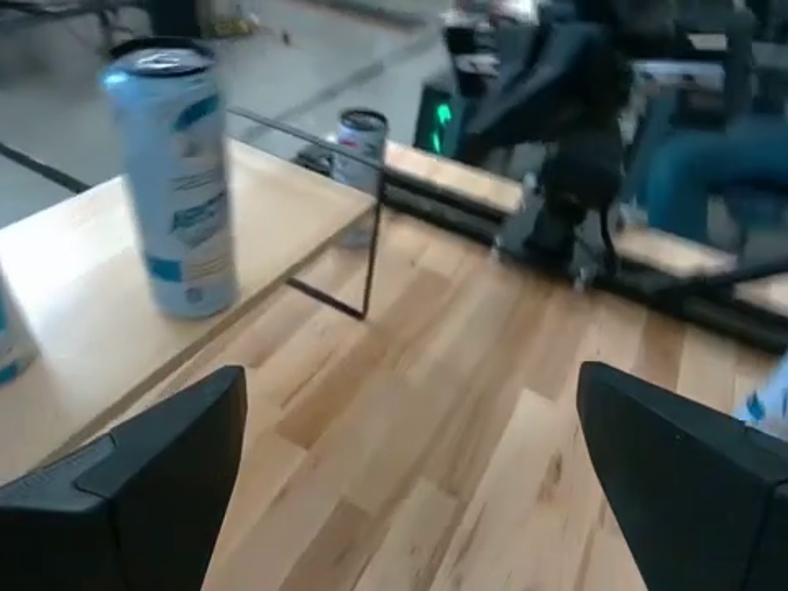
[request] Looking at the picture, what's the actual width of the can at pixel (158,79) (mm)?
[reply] My estimate is 52 millimeters.
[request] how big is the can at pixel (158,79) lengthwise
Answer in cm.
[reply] My estimate is 16.2 centimeters.
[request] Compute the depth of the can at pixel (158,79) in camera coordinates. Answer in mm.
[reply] Approximately 250 millimeters.
